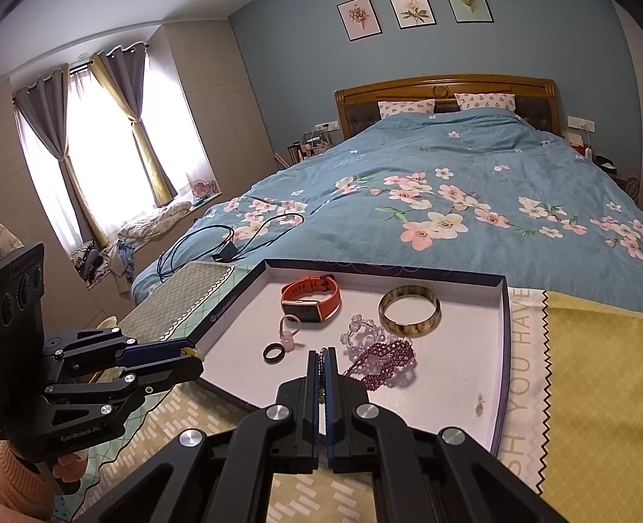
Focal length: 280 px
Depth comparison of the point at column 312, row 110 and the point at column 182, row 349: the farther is the point at column 312, row 110.
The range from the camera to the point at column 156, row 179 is 2.1 m.
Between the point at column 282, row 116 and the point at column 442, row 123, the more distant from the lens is the point at column 282, row 116.
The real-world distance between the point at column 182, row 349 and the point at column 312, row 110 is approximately 2.7 m.
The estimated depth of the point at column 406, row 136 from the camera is 1.4 m.
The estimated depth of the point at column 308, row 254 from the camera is 0.5 m.
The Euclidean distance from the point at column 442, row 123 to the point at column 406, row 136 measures 0.4 m.
